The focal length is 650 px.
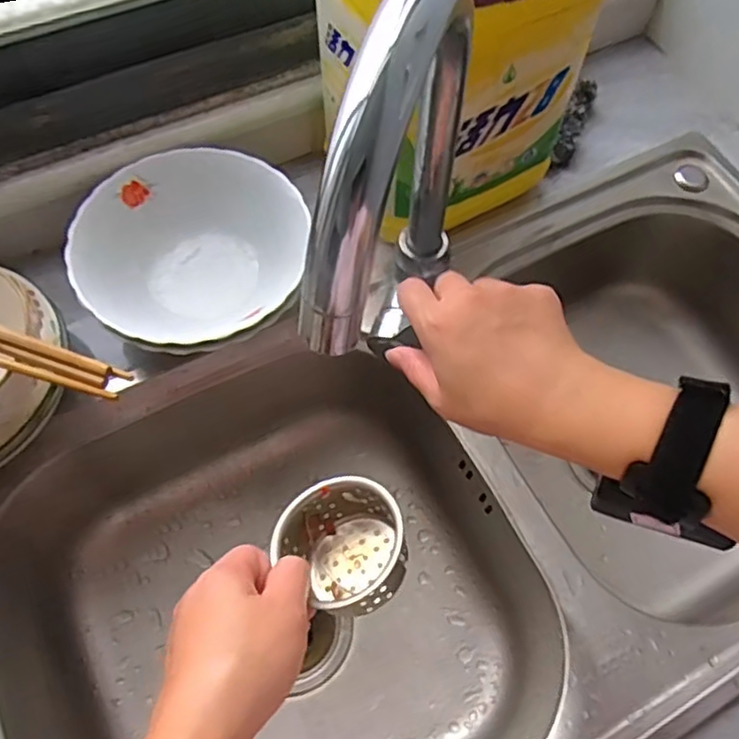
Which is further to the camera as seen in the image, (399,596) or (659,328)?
(659,328)

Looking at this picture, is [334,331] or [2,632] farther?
[2,632]

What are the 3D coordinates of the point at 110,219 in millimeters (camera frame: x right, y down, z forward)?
(-198, -115, 512)

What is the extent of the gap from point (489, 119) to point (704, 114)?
310 millimetres

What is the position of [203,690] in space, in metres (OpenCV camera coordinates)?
(-0.067, 0.130, 0.264)

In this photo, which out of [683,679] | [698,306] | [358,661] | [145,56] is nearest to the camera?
[683,679]

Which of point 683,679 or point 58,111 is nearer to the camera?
point 683,679

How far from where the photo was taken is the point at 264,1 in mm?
500

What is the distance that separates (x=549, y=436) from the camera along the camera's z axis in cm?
30.3

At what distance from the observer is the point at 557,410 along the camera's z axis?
11.77 inches

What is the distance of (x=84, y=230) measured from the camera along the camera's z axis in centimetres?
50.6

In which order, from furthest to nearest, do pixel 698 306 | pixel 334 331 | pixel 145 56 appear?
1. pixel 698 306
2. pixel 145 56
3. pixel 334 331

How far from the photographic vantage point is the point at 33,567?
49.3cm

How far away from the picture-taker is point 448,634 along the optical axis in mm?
564

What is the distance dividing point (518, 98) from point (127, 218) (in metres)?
0.307

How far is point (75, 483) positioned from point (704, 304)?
595 millimetres

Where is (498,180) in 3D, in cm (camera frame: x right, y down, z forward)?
(10.5, -15.2, 52.4)

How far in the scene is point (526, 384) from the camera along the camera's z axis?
12.11 inches

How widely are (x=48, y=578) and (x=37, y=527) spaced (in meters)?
0.043

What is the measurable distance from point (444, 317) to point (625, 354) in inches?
16.87

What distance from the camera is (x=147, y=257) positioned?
532 millimetres

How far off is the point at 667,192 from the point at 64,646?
25.44 inches

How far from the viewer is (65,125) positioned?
503mm
